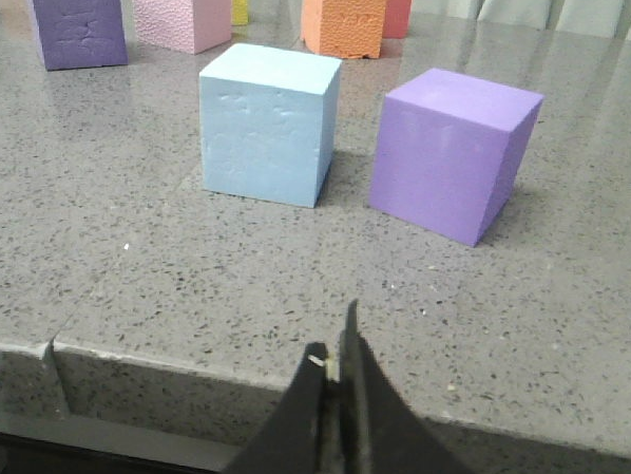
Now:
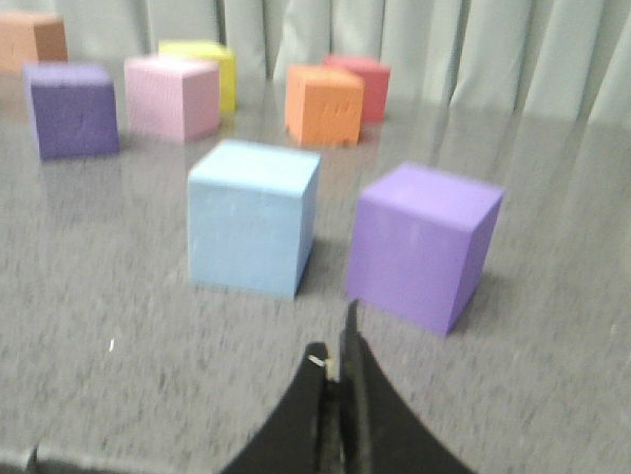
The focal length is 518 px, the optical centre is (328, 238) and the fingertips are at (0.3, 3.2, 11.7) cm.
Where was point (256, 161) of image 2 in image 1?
[272, 62]
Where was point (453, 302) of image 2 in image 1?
[484, 210]
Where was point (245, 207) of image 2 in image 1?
[261, 109]
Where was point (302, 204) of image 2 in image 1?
[322, 108]
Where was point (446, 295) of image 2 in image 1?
[478, 203]
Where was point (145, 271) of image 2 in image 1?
[158, 178]
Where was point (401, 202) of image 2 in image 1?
[431, 105]
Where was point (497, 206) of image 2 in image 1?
[535, 111]
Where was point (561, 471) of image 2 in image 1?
[596, 375]
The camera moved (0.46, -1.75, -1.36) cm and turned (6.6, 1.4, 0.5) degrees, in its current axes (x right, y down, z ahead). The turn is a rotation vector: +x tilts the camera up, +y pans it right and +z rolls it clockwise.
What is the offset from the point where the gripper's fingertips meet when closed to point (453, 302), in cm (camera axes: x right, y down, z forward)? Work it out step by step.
Same point in image 1: (484, 210)
Lens distortion: small
Corrected for the turn = (484, 210) rotated by (-6.6, -1.4, -0.5) degrees = (470, 268)
Shift in y = 268 - 302 = -34 px
Pixels from centre = 268 - 238 = 30 px
Depth = (focal length · move down - pixels from centre · move ahead) / shift = (518 · (-1.75) - 30 · (-1.36)) / (-34) = (-906.5 - (-40.8)) / (-34) = -865.7 / (-34) = 25.5 cm
Right of the camera = (x - centre x) · depth / focal length = (453 - 328) · 25.5 / 518 = 6.2 cm
Down from the camera = (y - centre y) · depth / focal length = (302 - 238) · 25.5 / 518 = 3.2 cm
Offset = (right, down, depth) - fingertips = (6.2, 3.2, 25.5) - (0.3, 3.2, 11.7) = (5.9, 0.0, 13.8) cm
Between the fingers? no
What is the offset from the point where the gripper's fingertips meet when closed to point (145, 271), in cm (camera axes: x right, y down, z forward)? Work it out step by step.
Same point in image 1: (158, 178)
Lens distortion: small
Corrected for the turn = (158, 178) rotated by (-6.6, -1.4, -0.5) degrees = (145, 239)
Shift in y = 239 - 271 = -32 px
Pixels from centre = 239 - 238 = 1 px
Depth = (focal length · move down - pixels from centre · move ahead) / shift = (518 · (-1.75) - 1 · (-1.36)) / (-32) = (-906.5 - (-1.36)) / (-32) = -905.14 / (-32) = 28.3 cm
Right of the camera = (x - centre x) · depth / focal length = (145 - 328) · 28.3 / 518 = -10.0 cm
Down from the camera = (y - centre y) · depth / focal length = (271 - 238) · 28.3 / 518 = 1.8 cm
Offset = (right, down, depth) - fingertips = (-10.0, 1.8, 28.3) - (0.3, 3.2, 11.7) = (-10.3, -1.4, 16.6) cm
Between the fingers? no
